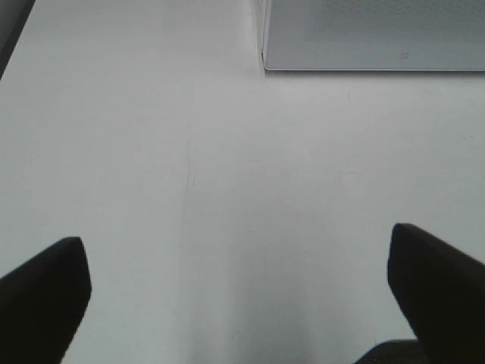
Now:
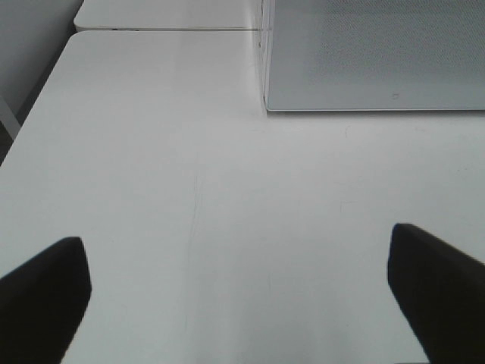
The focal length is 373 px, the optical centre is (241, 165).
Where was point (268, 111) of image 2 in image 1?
[266, 70]
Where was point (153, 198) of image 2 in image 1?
[144, 167]
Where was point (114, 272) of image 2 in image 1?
[105, 248]
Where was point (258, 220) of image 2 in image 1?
[255, 192]
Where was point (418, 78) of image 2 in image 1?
[431, 36]
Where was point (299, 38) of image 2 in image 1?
out of view
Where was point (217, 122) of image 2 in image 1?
[210, 82]
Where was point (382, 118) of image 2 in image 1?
[388, 79]
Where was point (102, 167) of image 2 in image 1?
[88, 133]
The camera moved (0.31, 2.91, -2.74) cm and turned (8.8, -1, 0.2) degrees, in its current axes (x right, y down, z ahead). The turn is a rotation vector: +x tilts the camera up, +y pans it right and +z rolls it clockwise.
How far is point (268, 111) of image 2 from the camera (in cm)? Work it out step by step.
Match in image 1: (266, 70)
Lens distortion: small
With the camera's turn undone = (266, 70) rotated by (-8.8, 1, -0.2) degrees = (272, 129)
Disparity in y = 129 - 111 = 18 px
Pixels from centre = 129 - 165 = -36 px
Depth = (focal length × move down - pixels from centre × move ahead) / disparity = (373 × 2.91 - (-36) × (-2.74)) / 18 = (1085.43 - 98.64) / 18 = 986.79 / 18 = 54.8 cm
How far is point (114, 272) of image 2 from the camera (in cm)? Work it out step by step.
Match in image 1: (105, 248)
Lens distortion: small
With the camera's turn undone = (105, 248) rotated by (-8.8, 1, -0.2) degrees = (106, 311)
Disparity in y = 311 - 272 = 39 px
Pixels from centre = 311 - 165 = 146 px
Depth = (focal length × move down - pixels from centre × move ahead) / disparity = (373 × 2.91 - 146 × (-2.74)) / 39 = (1085.43 - (-400.04)) / 39 = 1485.47 / 39 = 38.1 cm
